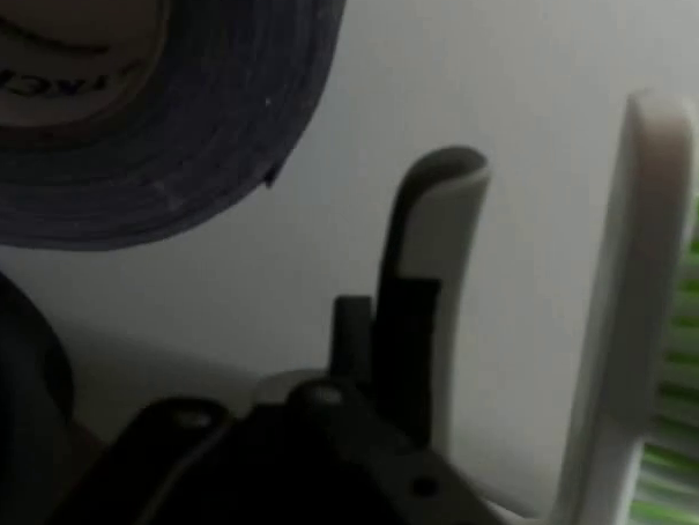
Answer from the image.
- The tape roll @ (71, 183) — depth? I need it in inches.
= 8.1
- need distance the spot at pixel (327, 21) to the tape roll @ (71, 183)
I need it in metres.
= 0.076
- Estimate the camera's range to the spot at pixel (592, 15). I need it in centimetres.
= 22.0
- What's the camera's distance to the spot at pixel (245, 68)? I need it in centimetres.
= 18.4
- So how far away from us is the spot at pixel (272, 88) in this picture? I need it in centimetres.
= 18.6
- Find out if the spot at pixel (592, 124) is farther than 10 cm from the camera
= yep
